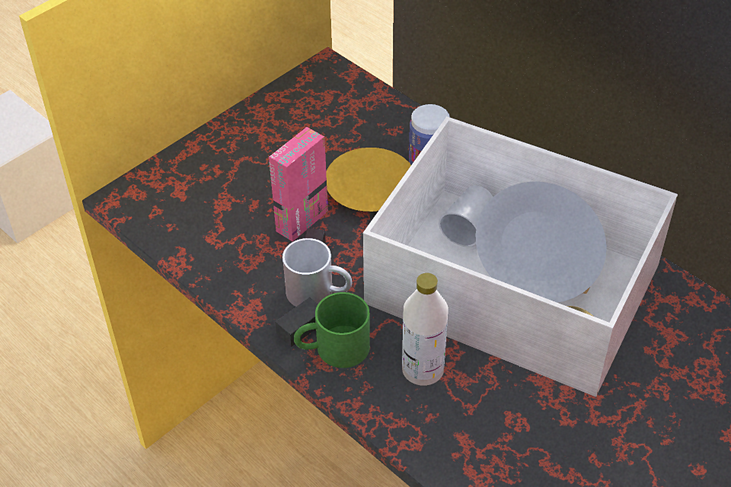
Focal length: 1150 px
The point at [242, 295] — depth? Answer in feet. Just the number.
=> 6.2
For this image, determine the depth of the cup located at [464, 216]. Answer in feet. Just the number.
=> 6.2
What's the z-distance of the mug located at [339, 319] from the camera? Answer in feet. Just the number.
=> 6.0
